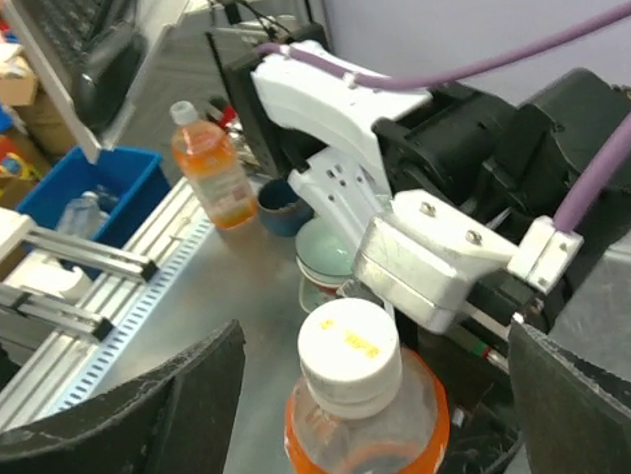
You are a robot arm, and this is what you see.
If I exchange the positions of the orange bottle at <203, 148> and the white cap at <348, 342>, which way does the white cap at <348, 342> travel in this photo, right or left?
Left.
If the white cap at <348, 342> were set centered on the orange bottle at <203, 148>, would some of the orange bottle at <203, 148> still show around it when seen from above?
Yes.
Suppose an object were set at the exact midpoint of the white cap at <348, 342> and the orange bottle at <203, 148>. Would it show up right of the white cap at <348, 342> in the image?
No.
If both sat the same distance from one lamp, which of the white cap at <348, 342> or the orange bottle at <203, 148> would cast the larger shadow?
The orange bottle.
